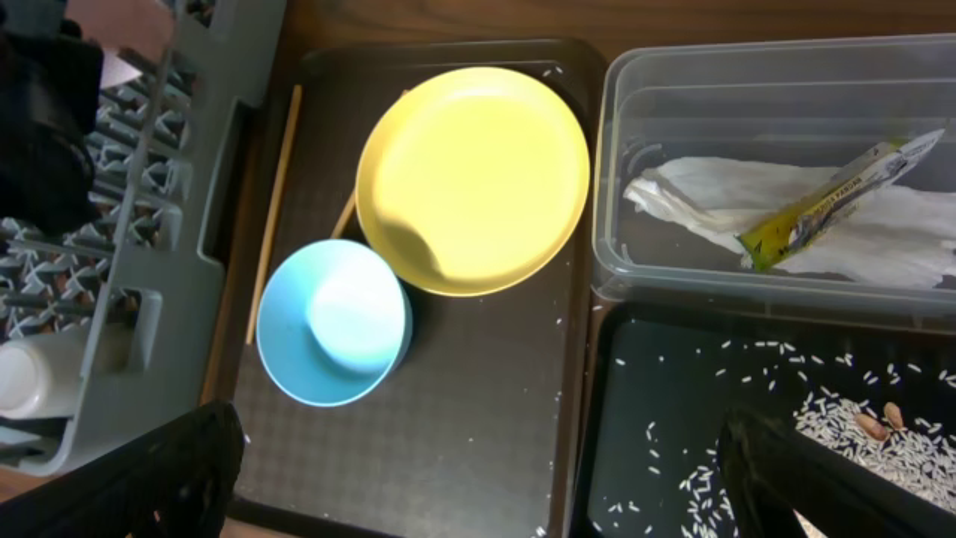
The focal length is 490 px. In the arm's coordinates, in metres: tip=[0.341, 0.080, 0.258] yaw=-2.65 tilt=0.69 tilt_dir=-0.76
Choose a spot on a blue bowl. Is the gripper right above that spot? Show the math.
Blue bowl: pixel (333, 329)
Where the gripper would land: (567, 396)
Offset right in the image ≈ -0.187 m
Offset up in the image ≈ 0.050 m
Image right, in the arm's axes = (cos(yaw), sin(yaw)) = (cos(-2.65), sin(-2.65)) = (-0.882, -0.472)
Image up, in the arm's axes = (-sin(yaw), cos(yaw)) = (0.472, -0.882)
Move = offset right × image right + offset up × image up = -0.187 × (-0.882, -0.472) + 0.050 × (0.472, -0.882) = (0.189, 0.044) m
Goal = tip + move = (0.341, 0.080) + (0.189, 0.044) = (0.530, 0.124) m
Length of the move = √(0.189² + 0.044²) = 0.194 m
Lined up (within 0.02 m)? 0.194 ≥ 0.02, so no
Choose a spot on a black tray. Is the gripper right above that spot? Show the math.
Black tray: pixel (668, 393)
Where the gripper would land: (567, 396)
Offset right in the image ≈ 0.067 m
Offset up in the image ≈ 0.003 m
Image right, in the arm's axes = (cos(yaw), sin(yaw)) = (cos(-2.65), sin(-2.65)) = (-0.882, -0.472)
Image up, in the arm's axes = (-sin(yaw), cos(yaw)) = (0.472, -0.882)
Move = offset right × image right + offset up × image up = 0.067 × (-0.882, -0.472) + 0.003 × (0.472, -0.882) = (-0.058, -0.034) m
Goal = tip + move = (0.341, 0.080) + (-0.058, -0.034) = (0.283, 0.046) m
Length of the move = √((-0.058)² + (-0.034)²) = 0.067 m
Lined up (within 0.02 m)? 0.067 ≥ 0.02, so no
